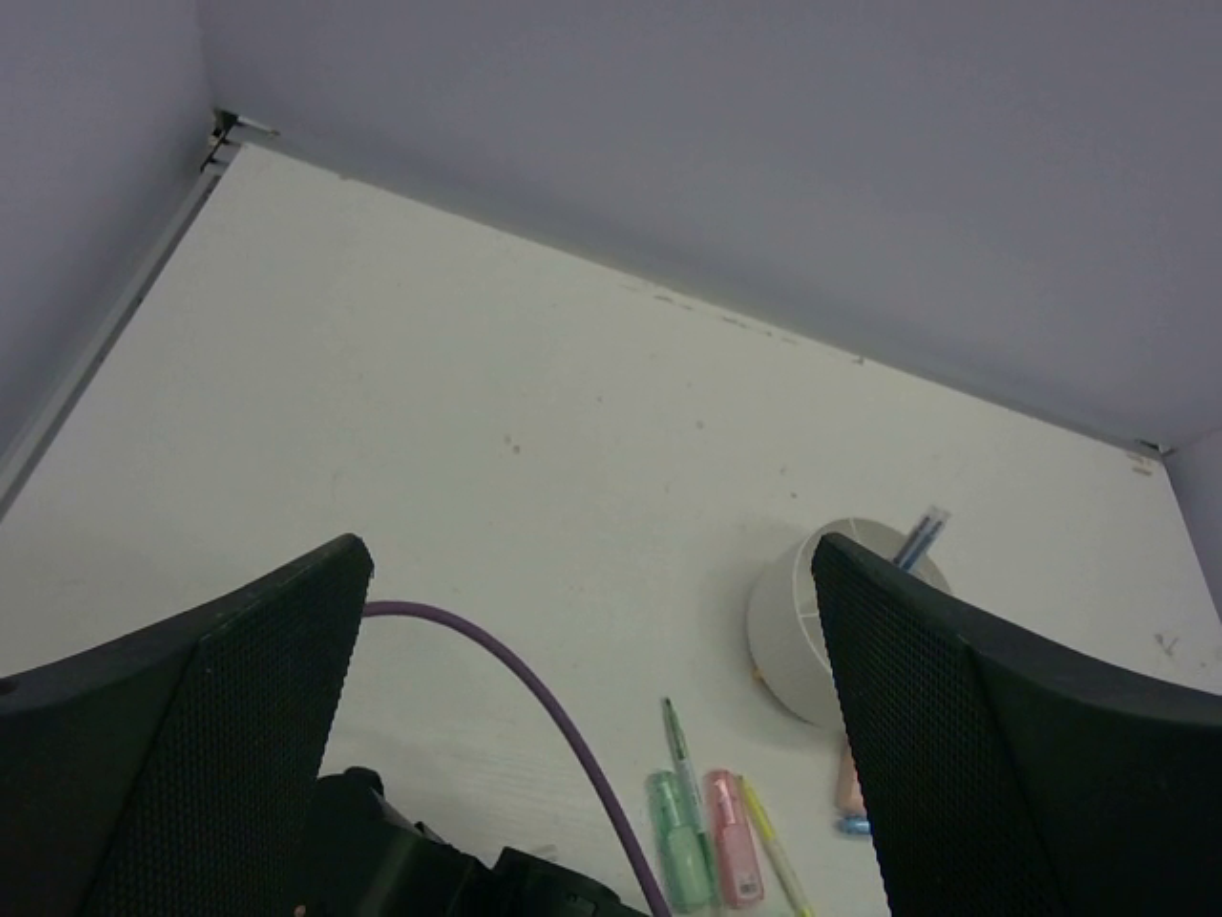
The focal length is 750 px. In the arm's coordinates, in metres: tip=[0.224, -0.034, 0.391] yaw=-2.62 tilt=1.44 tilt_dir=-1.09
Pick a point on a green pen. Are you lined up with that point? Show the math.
Green pen: pixel (676, 740)
Going straight down, the gripper lands at: (399, 839)
Offset right in the image ~ 0.183 m
Offset up in the image ~ 0.072 m
Image right, in the arm's axes = (cos(yaw), sin(yaw)) = (cos(-2.62), sin(-2.62)) = (-0.867, -0.498)
Image up, in the arm's axes = (-sin(yaw), cos(yaw)) = (0.498, -0.867)
Move = offset right * image right + offset up * image up = 0.183 * (-0.867, -0.498) + 0.072 * (0.498, -0.867) = (-0.123, -0.154) m
New position = tip + move = (0.224, -0.034) + (-0.123, -0.154) = (0.101, -0.188) m
Distance to move = sqrt((-0.123)**2 + (-0.154)**2) = 0.197 m
Lined up (within 0.02 m)? 0.197 >= 0.02, so no
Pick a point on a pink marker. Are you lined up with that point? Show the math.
Pink marker: pixel (732, 831)
Going straight down, the gripper lands at: (399, 839)
Offset right in the image ~ 0.220 m
Offset up in the image ~ 0.012 m
Image right, in the arm's axes = (cos(yaw), sin(yaw)) = (cos(-2.62), sin(-2.62)) = (-0.867, -0.498)
Image up, in the arm's axes = (-sin(yaw), cos(yaw)) = (0.498, -0.867)
Move = offset right * image right + offset up * image up = 0.220 * (-0.867, -0.498) + 0.012 * (0.498, -0.867) = (-0.185, -0.120) m
New position = tip + move = (0.224, -0.034) + (-0.185, -0.120) = (0.039, -0.154) m
Distance to move = sqrt((-0.185)**2 + (-0.120)**2) = 0.221 m
Lined up (within 0.02 m)? 0.221 >= 0.02, so no
